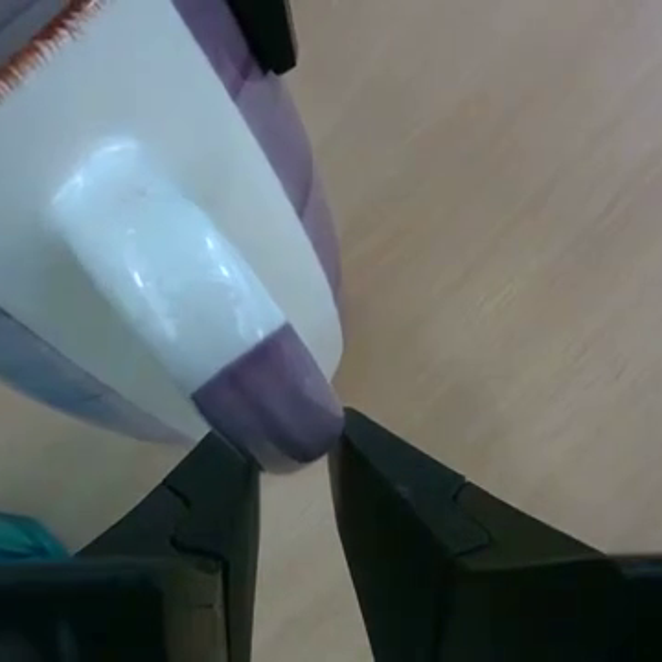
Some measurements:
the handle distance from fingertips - 47 mm
